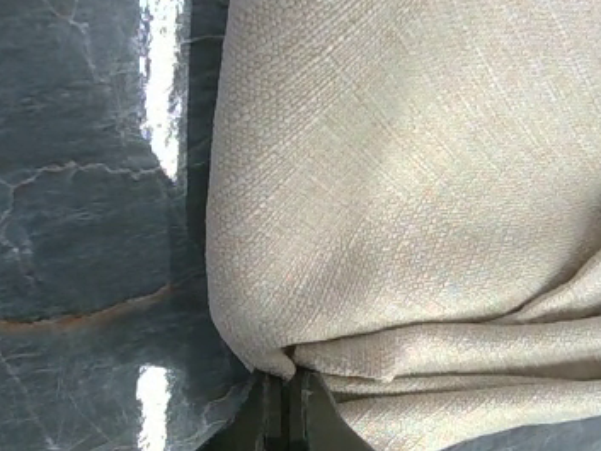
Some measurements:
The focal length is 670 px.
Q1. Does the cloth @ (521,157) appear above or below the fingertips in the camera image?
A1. In the camera image, the cloth @ (521,157) is above the fingertips.

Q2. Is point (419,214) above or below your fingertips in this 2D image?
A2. In the 2D image, point (419,214) is above the fingertips.

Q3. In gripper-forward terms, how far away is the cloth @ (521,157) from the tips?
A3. Still 1.5 inches.

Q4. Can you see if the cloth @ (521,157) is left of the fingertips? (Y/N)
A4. N.

